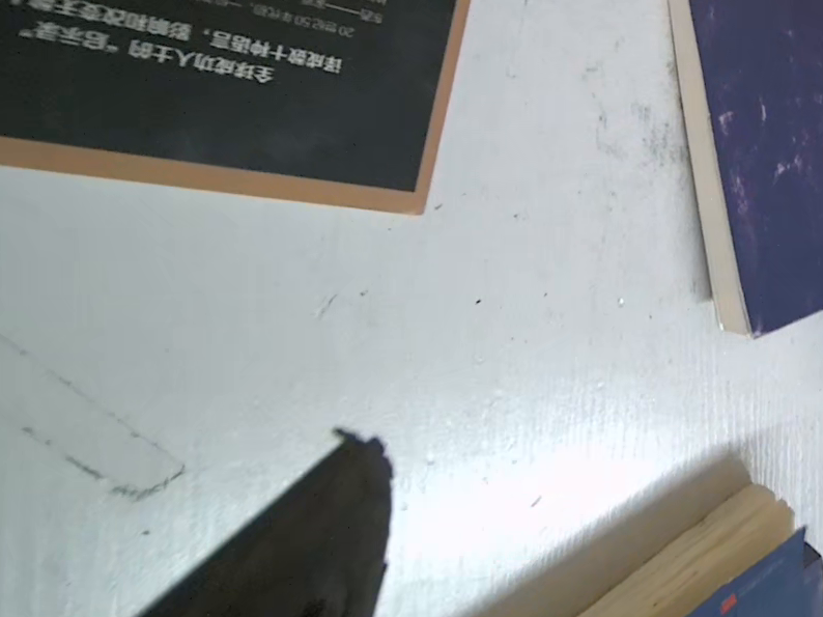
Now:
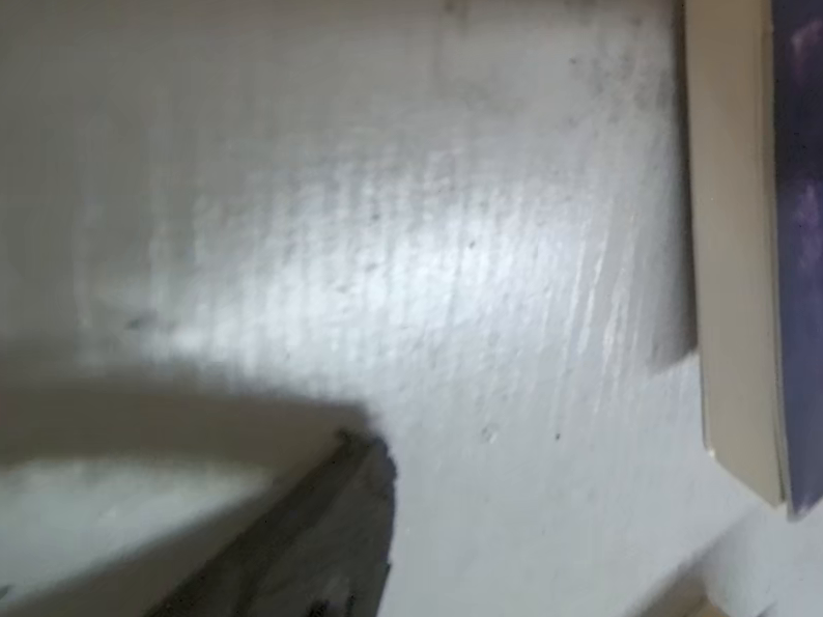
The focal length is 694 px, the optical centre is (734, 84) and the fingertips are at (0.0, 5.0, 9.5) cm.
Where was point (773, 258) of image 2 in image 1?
[724, 209]
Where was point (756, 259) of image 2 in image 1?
[718, 212]
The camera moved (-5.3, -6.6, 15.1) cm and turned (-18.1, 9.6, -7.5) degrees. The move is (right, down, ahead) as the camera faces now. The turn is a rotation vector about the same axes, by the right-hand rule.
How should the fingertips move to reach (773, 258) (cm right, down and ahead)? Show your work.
In image 1: (724, 209)
Lens distortion: small
With the camera's turn undone = (724, 209) rotated by (18.1, -9.6, 7.5) degrees = (604, -22)
Disparity in y = -22 - 258 = -280 px
Pixels from centre = -22 - 84 = -106 px
Depth = (focal length * move down - pixels from centre * move ahead) / disparity = (694 * (-6.6) - (-106) * 15.1) / (-280) = (-4580.4 - (-1600.6)) / (-280) = -2979.8 / (-280) = 10.6 cm
Right of the camera: about 0.6 cm
Down from the camera: about 2.5 cm
From the fingertips = (right, down, depth) - fingertips = (0.6, 2.5, 10.6) - (0.0, 5.0, 9.5) = (0.6, -2.5, 1.1) cm
Between the fingers? no
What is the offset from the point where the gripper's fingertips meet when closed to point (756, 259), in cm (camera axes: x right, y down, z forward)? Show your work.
In image 1: (718, 212)
Lens distortion: small
With the camera's turn undone = (718, 212) rotated by (18.1, -9.6, 7.5) degrees = (598, -20)
Disparity in y = -20 - 259 = -279 px
Pixels from centre = -20 - 84 = -104 px
Depth = (focal length * move down - pixels from centre * move ahead) / disparity = (694 * (-6.6) - (-104) * 15.1) / (-279) = (-4580.4 - (-1570.4)) / (-279) = -3010 / (-279) = 10.8 cm
Right of the camera = (x - centre x) * depth / focal length = (756 - 734) * 10.8 / 694 = 0.3 cm
Down from the camera = (y - centre y) * depth / focal length = (259 - 84) * 10.8 / 694 = 2.7 cm
From the fingertips = (right, down, depth) - fingertips = (0.3, 2.7, 10.8) - (0.0, 5.0, 9.5) = (0.3, -2.3, 1.3) cm
Between the fingers? no
